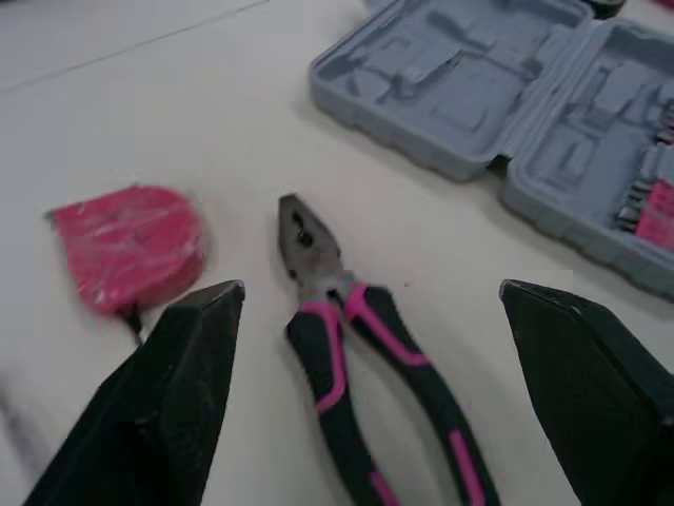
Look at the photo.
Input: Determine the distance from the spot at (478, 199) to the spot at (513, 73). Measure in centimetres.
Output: around 10.9 centimetres
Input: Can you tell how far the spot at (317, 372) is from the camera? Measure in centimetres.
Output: around 15.1 centimetres
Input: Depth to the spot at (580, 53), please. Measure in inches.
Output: around 10.8 inches
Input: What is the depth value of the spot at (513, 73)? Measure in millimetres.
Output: around 265 millimetres
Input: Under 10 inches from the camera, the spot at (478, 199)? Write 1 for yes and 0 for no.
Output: 1
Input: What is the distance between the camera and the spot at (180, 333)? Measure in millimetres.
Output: around 69 millimetres
